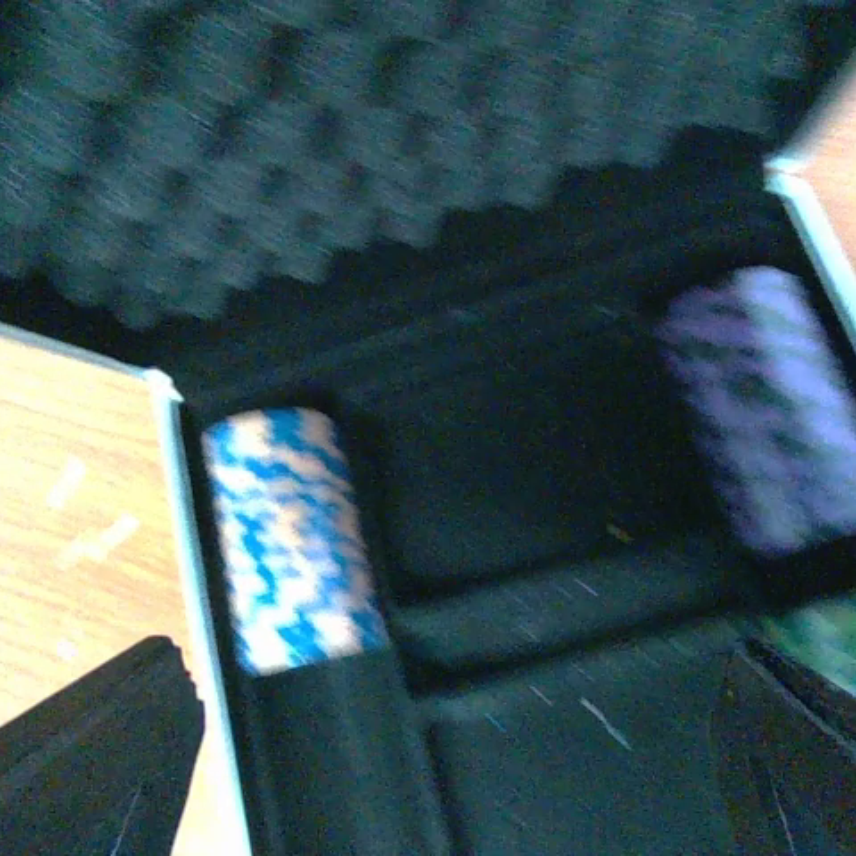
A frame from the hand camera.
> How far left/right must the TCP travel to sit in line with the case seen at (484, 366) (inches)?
right 0.4
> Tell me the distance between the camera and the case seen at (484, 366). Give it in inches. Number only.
8.7
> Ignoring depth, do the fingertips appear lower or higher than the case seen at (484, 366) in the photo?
lower
